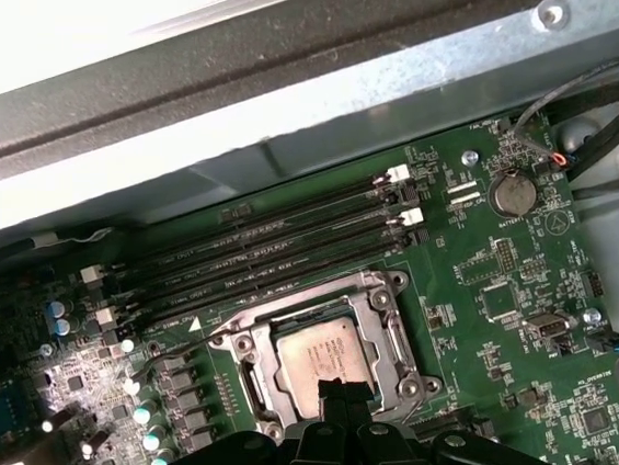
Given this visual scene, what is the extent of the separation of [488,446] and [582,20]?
89 mm

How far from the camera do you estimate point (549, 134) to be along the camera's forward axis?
0.700 ft

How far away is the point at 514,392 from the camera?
0.710 feet

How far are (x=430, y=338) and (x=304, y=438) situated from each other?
127mm

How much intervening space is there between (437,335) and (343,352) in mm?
49

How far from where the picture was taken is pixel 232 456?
0.099m

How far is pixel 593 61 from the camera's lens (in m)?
0.157

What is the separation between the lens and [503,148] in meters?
0.213

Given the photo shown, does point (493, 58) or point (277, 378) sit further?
point (277, 378)

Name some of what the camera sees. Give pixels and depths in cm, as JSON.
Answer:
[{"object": "cpu cover", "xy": [375, 325], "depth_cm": 20.8}]

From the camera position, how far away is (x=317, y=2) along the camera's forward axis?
0.205 ft

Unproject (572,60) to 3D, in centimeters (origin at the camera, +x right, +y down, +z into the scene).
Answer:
(8.9, -5.8, 14.3)

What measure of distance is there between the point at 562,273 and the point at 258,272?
0.153m

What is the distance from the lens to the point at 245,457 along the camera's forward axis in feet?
0.324

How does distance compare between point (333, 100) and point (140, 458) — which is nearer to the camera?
point (333, 100)

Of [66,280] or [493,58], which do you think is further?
[66,280]

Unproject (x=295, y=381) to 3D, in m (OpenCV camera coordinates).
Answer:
(-0.007, 0.072, 0.209)

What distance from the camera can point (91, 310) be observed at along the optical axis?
21.6 centimetres
